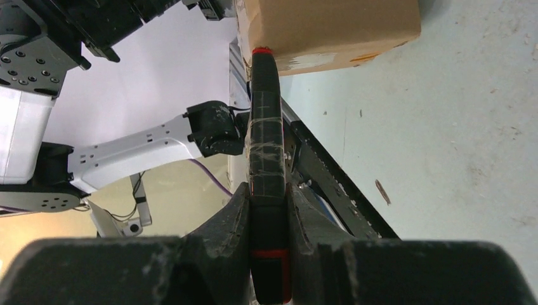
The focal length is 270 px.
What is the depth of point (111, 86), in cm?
65.6
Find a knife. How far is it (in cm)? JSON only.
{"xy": [266, 126], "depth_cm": 13.7}
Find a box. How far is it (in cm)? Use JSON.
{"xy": [330, 25], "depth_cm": 18.5}
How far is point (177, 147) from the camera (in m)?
0.432
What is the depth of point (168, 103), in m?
0.742
